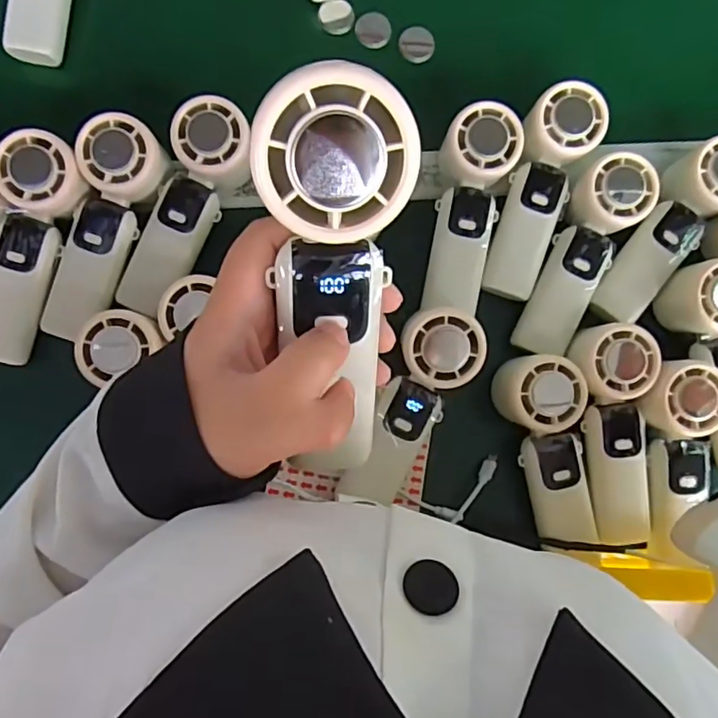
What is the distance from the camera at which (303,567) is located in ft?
0.590

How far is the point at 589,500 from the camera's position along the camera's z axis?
0.441 meters

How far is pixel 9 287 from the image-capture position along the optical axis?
412 millimetres

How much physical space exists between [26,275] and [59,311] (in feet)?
0.110

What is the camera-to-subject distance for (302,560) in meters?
0.182

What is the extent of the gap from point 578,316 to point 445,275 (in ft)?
0.358

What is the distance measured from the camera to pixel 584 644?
18.0cm

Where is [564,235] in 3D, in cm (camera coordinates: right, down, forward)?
(16.2, -9.8, 45.8)

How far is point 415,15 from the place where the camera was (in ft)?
1.676

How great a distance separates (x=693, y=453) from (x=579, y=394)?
0.108 meters

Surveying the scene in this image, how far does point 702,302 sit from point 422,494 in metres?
0.254

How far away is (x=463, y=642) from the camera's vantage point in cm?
18.7

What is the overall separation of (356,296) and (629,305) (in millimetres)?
316

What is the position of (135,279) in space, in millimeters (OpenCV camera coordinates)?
(-169, -60, 433)

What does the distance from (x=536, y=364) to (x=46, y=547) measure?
0.326 metres

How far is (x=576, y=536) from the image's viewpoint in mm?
435

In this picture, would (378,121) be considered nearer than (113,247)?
Yes

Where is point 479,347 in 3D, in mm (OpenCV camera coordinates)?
(83, -8, 397)

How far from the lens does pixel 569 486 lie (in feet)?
1.417

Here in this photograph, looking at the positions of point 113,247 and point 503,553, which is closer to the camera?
point 503,553

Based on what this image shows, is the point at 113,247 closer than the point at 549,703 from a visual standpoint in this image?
No

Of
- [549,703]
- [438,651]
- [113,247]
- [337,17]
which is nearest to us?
[549,703]

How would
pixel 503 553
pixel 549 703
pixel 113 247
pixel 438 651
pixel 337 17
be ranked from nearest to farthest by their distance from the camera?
pixel 549 703, pixel 438 651, pixel 503 553, pixel 113 247, pixel 337 17
